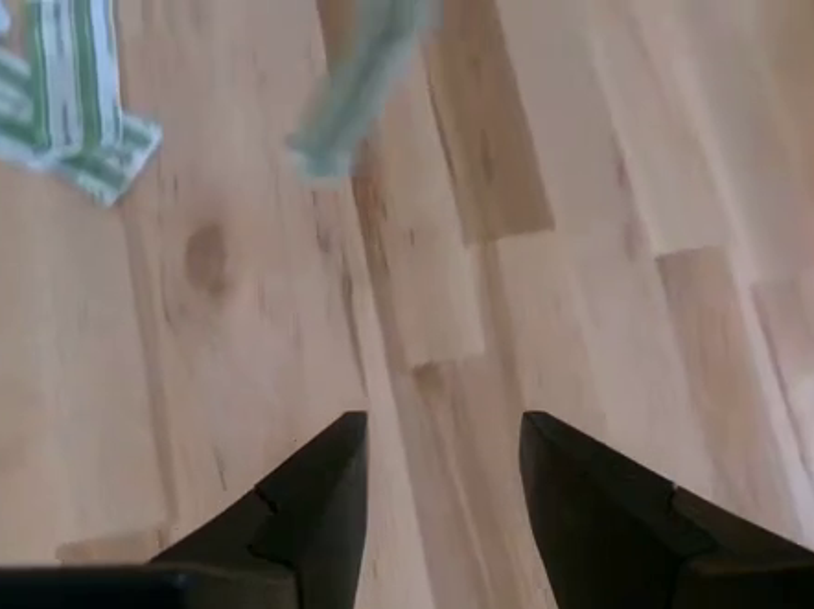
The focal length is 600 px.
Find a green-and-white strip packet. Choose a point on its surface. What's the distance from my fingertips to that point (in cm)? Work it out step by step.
Where the fingertips would meet: pixel (448, 434), depth ≈ 10.9 cm
Green-and-white strip packet: pixel (63, 52), depth ≈ 25.6 cm
Forward = object depth − fingertip depth = 25.6 − 10.9 = 14.7 cm
Right of the fingertips ≈ -15.1 cm
Down from the fingertips ≈ -13.9 cm
Total distance = √(forward² + right² + down²) = √(14.7² + (-15.1)² + (-13.9)²) = 25.2 cm
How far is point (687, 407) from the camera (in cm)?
26.3
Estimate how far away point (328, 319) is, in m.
0.25
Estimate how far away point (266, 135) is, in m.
0.26
